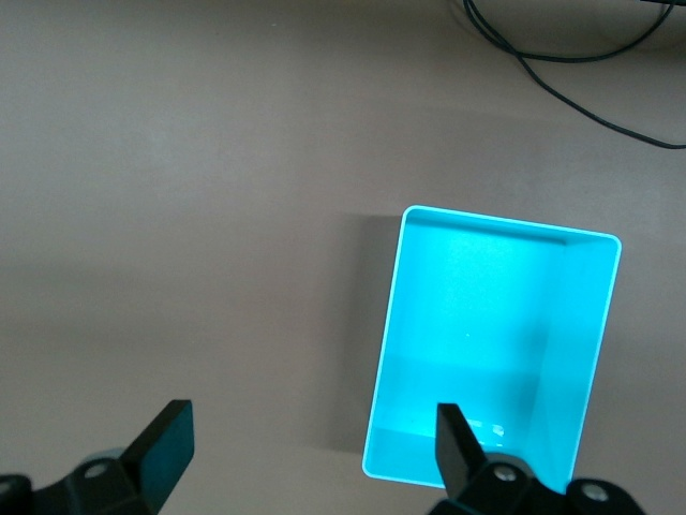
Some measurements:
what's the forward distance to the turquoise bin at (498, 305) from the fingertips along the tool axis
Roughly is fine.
377 mm
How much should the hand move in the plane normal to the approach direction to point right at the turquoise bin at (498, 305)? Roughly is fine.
right 216 mm, then down 45 mm
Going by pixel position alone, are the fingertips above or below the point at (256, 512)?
above
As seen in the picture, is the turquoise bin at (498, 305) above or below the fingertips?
above
